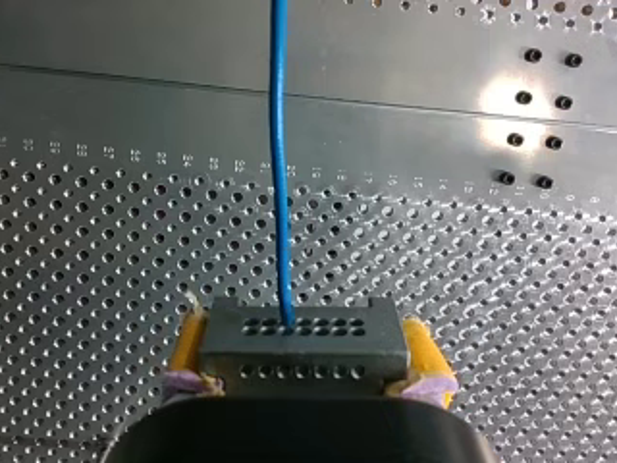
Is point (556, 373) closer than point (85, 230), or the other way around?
point (85, 230)

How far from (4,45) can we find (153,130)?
0.12 metres

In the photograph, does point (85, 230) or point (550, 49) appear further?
point (85, 230)

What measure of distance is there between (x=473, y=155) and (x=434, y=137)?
0.03 m

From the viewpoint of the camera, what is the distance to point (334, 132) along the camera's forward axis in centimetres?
44.2

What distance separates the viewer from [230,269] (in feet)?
1.56

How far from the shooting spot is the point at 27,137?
0.44 m

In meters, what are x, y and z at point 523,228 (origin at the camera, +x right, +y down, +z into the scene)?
(0.171, -0.002, 0.468)

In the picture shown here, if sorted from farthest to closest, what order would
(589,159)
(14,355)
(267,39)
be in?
(14,355) → (589,159) → (267,39)

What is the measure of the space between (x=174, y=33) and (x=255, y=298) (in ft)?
0.70

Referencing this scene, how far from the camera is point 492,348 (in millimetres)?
498

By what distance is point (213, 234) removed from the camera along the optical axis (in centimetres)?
46.2

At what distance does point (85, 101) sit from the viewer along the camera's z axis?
431 mm

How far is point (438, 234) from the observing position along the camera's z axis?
46.7 cm

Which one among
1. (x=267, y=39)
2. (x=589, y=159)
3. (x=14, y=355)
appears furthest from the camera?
(x=14, y=355)

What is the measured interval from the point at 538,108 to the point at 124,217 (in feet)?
1.07

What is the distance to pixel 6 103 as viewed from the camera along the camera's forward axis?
43.0 centimetres

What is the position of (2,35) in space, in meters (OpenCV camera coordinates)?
(-0.219, -0.140, 0.417)

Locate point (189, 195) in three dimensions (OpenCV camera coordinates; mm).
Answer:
(-93, -28, 454)

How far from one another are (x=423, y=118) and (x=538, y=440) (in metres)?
0.31

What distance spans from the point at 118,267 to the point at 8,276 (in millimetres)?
90

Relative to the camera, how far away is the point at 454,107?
439mm

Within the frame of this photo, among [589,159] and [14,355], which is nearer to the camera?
[589,159]
